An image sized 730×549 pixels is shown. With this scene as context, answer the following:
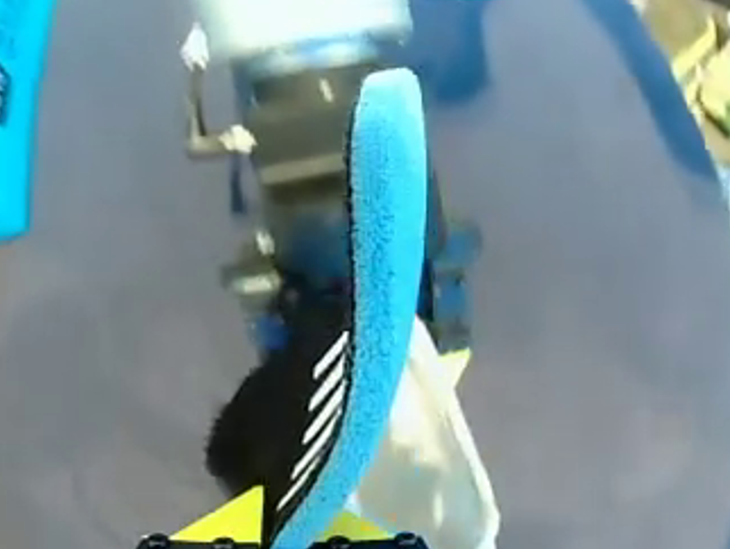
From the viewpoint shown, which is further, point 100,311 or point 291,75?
point 100,311

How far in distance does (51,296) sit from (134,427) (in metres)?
0.123

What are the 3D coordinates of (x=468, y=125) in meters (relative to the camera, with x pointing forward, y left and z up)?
(0.366, -0.085, 0.118)

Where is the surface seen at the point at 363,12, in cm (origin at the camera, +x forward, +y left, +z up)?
(17.8, -0.3, 10.8)

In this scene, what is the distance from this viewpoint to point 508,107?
0.374 metres

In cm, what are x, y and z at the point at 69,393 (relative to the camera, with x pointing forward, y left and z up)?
(29.1, 21.1, -8.5)

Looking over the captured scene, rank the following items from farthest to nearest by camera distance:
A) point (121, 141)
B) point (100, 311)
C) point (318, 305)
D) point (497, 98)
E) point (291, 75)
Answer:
point (497, 98) > point (121, 141) > point (100, 311) > point (318, 305) > point (291, 75)

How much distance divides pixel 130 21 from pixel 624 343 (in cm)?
51.4

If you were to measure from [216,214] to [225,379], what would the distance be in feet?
0.389

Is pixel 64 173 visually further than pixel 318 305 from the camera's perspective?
Yes

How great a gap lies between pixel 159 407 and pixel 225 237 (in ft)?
0.421

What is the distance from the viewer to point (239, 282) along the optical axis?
241mm

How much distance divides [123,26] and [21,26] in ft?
0.333

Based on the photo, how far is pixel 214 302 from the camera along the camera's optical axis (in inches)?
12.47

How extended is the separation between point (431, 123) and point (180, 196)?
7.91 inches

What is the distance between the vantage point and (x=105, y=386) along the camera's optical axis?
29.5cm

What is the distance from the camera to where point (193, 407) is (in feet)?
0.979

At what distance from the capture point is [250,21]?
17.2cm

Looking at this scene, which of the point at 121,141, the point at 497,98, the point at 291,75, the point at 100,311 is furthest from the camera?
the point at 497,98

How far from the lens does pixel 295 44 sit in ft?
0.583

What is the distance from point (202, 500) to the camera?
28.3cm

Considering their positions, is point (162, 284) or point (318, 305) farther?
point (162, 284)

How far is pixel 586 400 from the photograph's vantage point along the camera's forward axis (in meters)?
0.322
